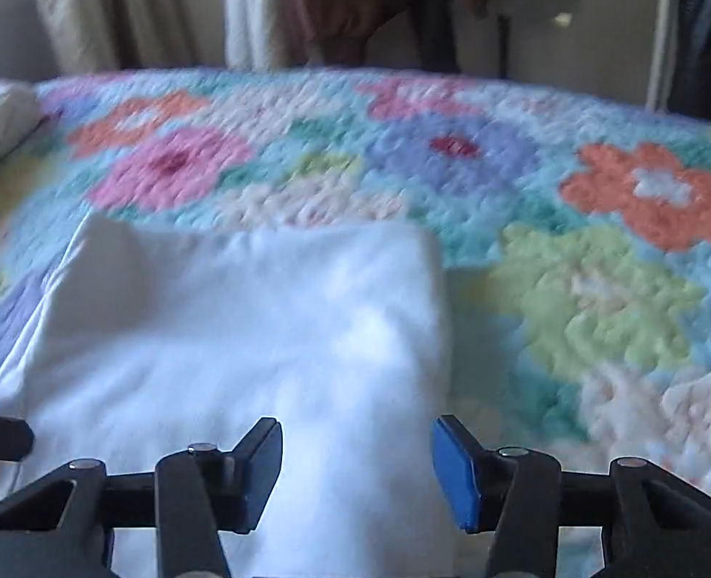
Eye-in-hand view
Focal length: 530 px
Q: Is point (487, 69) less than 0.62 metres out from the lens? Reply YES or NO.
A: NO
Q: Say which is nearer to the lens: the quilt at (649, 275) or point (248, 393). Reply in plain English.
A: Point (248, 393), I think.
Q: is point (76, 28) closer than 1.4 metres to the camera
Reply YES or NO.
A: YES
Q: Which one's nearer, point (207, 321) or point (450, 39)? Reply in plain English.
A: Point (207, 321) is closest.
